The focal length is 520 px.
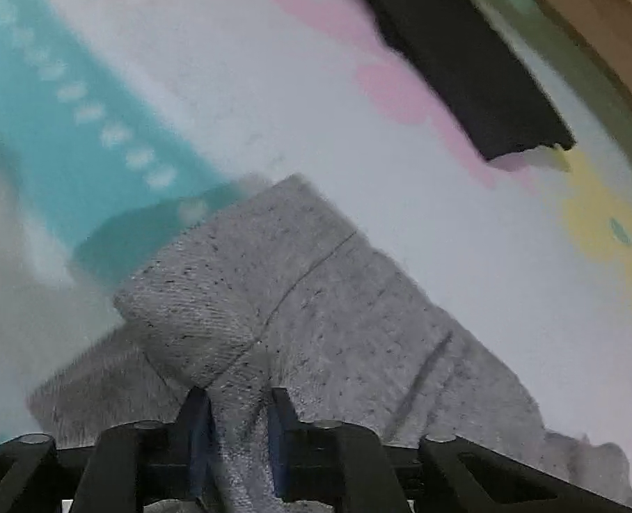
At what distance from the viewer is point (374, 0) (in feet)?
1.521

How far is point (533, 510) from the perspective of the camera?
6.8cm

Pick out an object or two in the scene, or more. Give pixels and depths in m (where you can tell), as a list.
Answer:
- pale bed sheet (217,48): 0.305 m
- folded black garment (462,61): 0.461 m
- grey pants (315,297)

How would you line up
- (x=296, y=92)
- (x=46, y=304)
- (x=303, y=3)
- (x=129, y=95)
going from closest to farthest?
(x=46, y=304), (x=129, y=95), (x=296, y=92), (x=303, y=3)

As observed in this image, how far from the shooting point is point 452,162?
0.375 metres

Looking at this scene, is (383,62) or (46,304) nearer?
(46,304)

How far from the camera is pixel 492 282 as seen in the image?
1.048 feet

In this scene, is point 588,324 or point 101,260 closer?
point 101,260

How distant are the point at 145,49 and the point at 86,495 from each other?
0.877ft

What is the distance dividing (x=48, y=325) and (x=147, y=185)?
8.2cm

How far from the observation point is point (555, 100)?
2.225 feet

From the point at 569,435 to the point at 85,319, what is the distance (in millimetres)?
292

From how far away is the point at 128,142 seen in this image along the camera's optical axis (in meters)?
0.227

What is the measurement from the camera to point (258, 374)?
14.9 centimetres

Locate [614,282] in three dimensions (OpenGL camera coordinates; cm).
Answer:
(30.7, -2.2, -45.4)

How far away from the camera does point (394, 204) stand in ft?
0.998

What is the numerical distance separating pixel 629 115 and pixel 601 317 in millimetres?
758

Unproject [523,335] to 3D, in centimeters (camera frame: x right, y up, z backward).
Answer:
(13.7, -4.9, -30.9)
